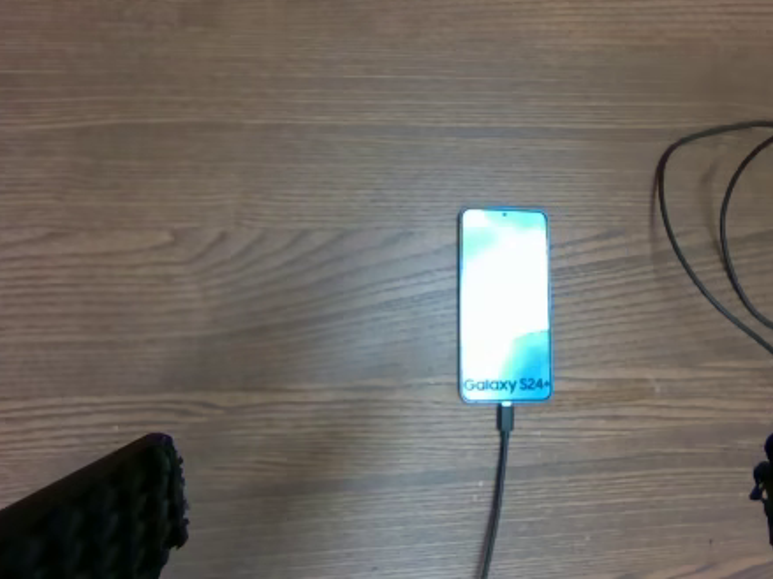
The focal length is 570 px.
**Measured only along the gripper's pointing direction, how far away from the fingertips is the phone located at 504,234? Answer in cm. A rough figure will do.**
37

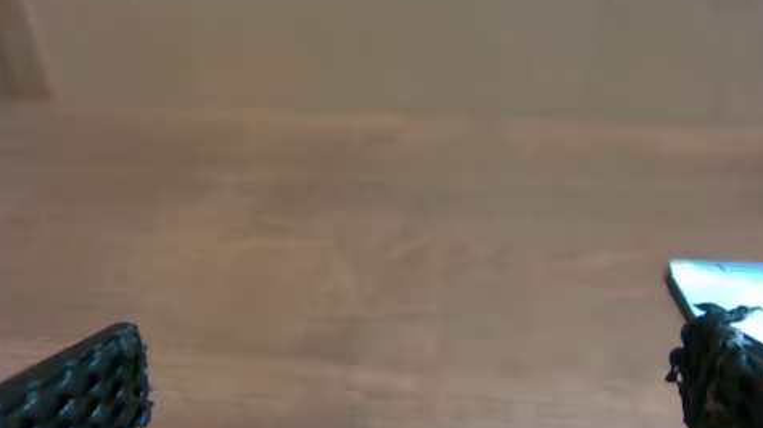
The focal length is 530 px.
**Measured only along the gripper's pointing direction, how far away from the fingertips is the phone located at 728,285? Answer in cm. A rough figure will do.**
21

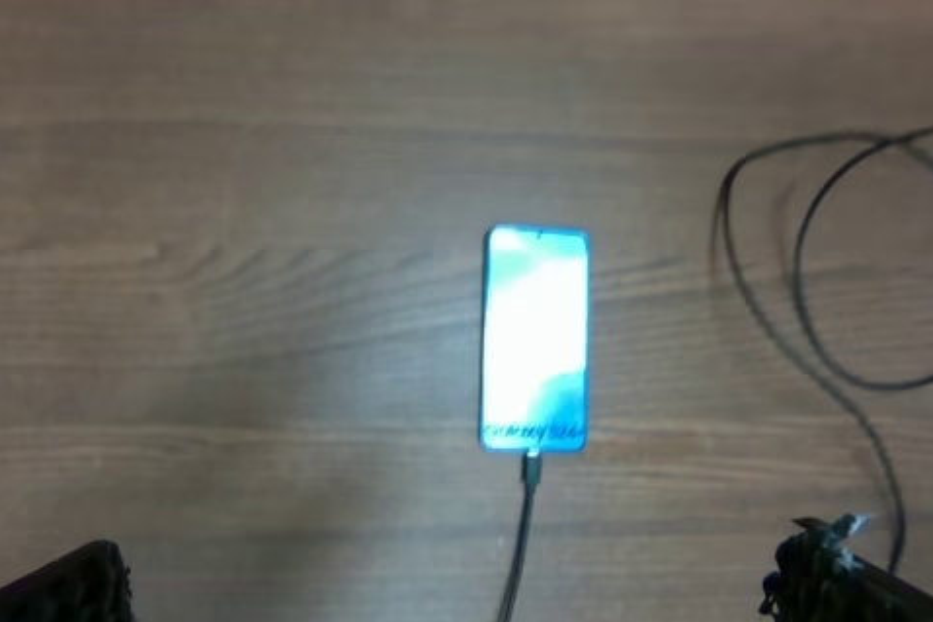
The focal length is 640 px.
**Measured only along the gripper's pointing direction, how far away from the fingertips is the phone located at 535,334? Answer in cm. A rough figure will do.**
34

